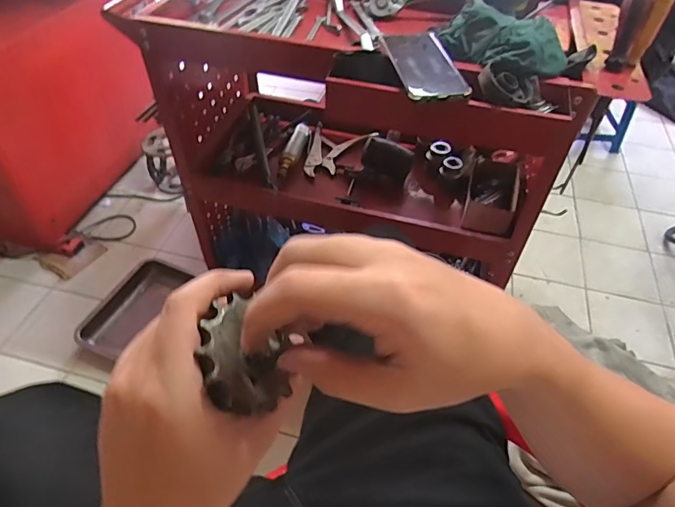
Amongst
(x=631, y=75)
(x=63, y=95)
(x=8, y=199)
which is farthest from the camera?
(x=63, y=95)

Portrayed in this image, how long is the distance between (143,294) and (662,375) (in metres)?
1.254

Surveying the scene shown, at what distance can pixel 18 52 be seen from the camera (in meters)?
1.160

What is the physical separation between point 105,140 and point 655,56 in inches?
62.18

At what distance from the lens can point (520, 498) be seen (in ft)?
1.355

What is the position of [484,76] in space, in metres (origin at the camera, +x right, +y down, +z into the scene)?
(0.173, -0.208, 0.534)

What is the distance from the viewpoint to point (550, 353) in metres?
0.216

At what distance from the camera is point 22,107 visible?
1.202 m

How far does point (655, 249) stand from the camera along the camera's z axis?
1.288m

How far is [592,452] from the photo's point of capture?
10.76 inches

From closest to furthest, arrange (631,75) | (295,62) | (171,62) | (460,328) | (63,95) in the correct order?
1. (460,328)
2. (631,75)
3. (171,62)
4. (295,62)
5. (63,95)

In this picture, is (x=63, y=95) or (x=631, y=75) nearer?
(x=631, y=75)

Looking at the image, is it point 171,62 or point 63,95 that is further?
point 63,95

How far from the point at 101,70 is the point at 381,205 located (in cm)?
99.3

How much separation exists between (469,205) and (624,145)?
105.1 cm

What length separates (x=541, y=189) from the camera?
68.8 cm

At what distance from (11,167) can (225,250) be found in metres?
0.632

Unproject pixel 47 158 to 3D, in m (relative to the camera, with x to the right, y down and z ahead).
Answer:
(-0.810, -0.267, 1.271)

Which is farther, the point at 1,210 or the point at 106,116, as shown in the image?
the point at 106,116

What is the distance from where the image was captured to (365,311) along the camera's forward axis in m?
0.177

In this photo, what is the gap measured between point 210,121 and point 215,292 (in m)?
0.800

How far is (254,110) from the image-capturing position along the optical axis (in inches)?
41.34

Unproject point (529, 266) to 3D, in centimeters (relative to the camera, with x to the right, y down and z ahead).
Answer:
(52.9, 3.7, 124.3)
